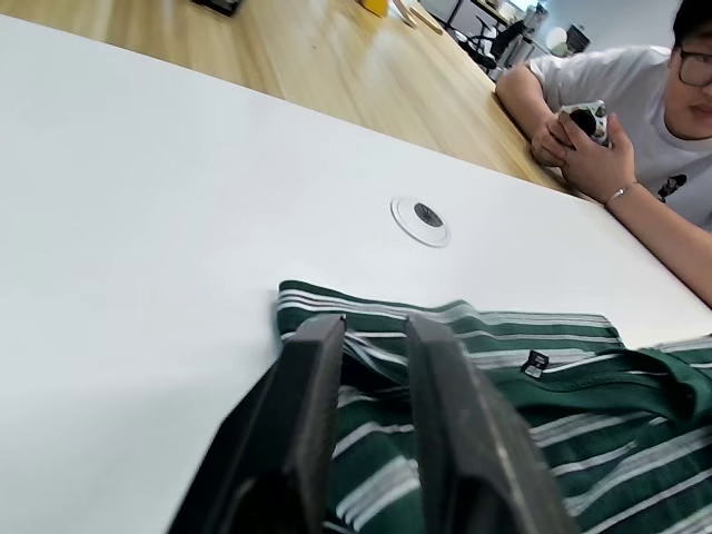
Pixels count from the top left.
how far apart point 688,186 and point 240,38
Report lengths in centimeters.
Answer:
About 78.4 centimeters, straight-line.
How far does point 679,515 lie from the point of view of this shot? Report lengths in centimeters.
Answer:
Roughly 18.6 centimeters.
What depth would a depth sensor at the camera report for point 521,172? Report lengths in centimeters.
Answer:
About 51.6 centimeters.
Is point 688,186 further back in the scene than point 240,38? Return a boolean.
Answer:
true
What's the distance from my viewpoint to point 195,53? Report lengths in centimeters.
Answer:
I'd estimate 28.9 centimeters.
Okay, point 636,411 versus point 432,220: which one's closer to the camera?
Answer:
That's point 636,411.
